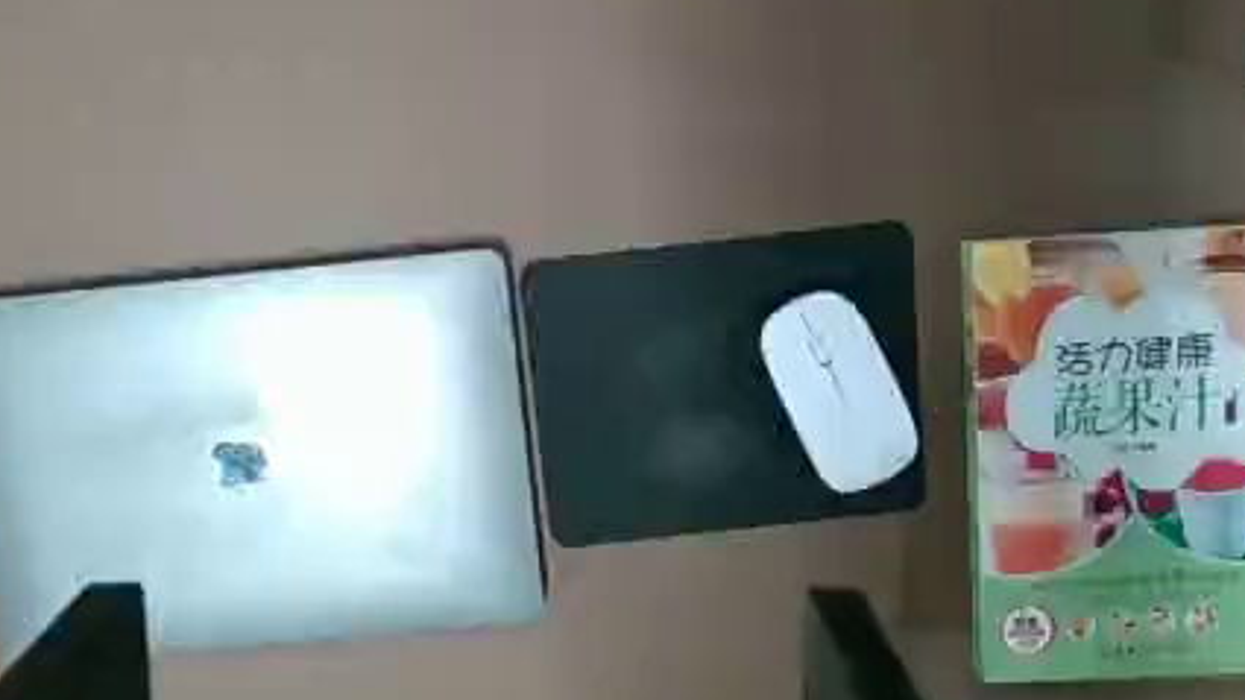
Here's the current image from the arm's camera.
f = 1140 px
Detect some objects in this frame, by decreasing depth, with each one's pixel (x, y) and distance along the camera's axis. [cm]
- black mouse pad: [660, 414], 61.7 cm
- white computer mouse: [836, 385], 59.4 cm

